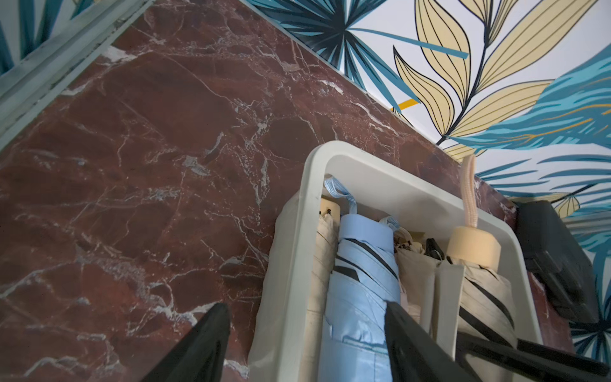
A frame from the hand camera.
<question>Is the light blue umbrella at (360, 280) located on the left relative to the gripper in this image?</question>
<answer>no</answer>
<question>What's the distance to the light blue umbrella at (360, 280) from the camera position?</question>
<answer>approx. 16.2 centimetres</answer>
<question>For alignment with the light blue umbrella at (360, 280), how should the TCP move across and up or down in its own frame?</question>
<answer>right by 4.2 centimetres, then down by 4.3 centimetres</answer>
